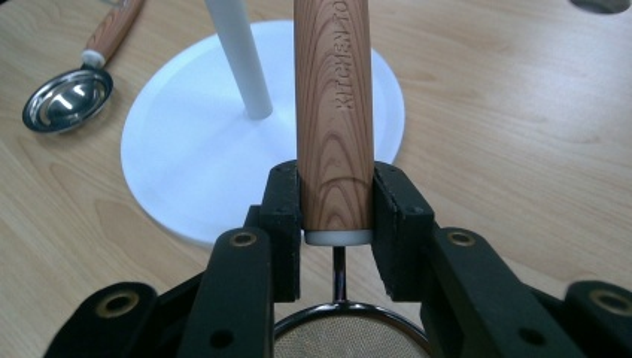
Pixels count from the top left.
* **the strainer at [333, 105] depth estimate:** 4 inches
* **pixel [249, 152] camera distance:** 9 inches
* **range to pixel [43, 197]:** 9 inches
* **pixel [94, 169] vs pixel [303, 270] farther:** pixel [94, 169]
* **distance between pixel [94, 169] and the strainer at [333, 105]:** 9 inches
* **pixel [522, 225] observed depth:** 8 inches
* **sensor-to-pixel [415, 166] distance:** 9 inches
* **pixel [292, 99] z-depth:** 10 inches
